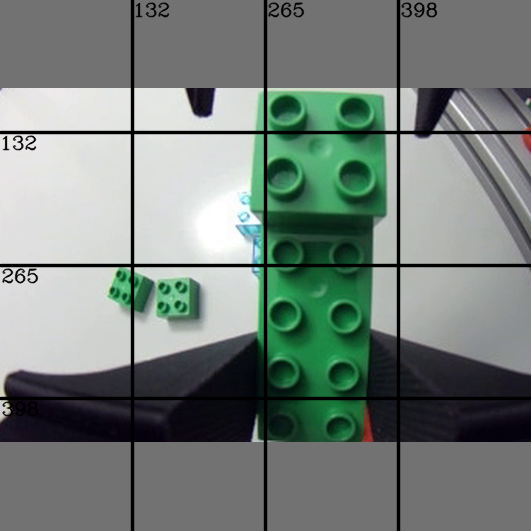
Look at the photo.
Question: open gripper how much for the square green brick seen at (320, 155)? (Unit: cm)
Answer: 3.3cm

